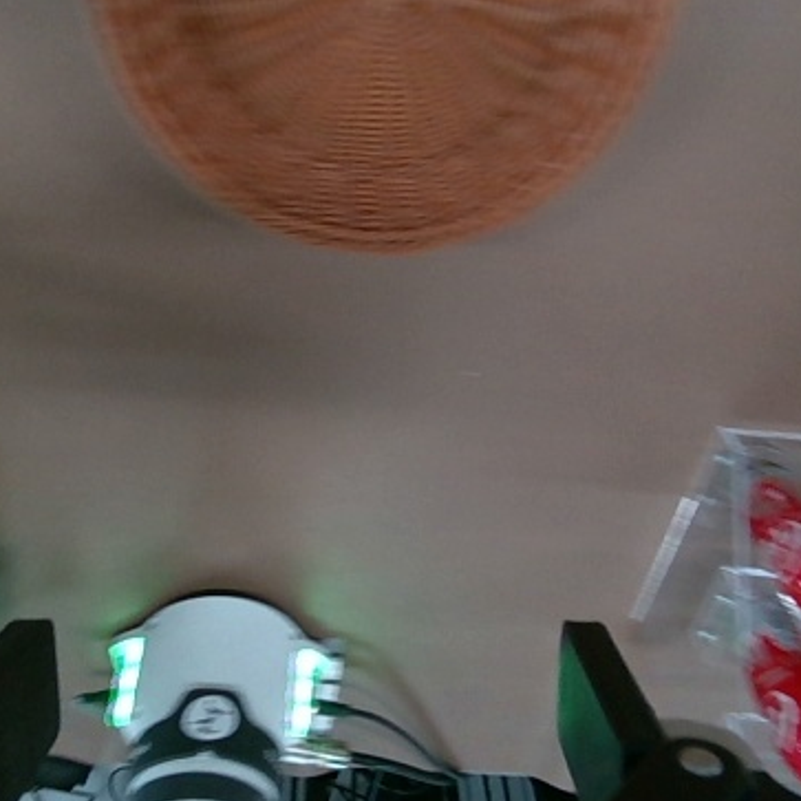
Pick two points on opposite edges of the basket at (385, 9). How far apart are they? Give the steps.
Real size ≈ 28.8 cm
Edges: (100, 36), (665, 36)
Size in pixels = 665 − 100 = 565 px
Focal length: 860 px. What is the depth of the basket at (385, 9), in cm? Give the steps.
Distance = focal length × real size ÷ size in pixels = 860 × 28.8 ÷ 565 = 43.8 cm
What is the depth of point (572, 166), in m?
0.478
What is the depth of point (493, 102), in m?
0.503
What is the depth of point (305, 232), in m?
0.489
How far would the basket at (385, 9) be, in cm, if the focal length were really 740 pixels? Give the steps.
Distance = focal length × real size ÷ size in pixels = 740 × 28.8 ÷ 565 = 37.7 cm
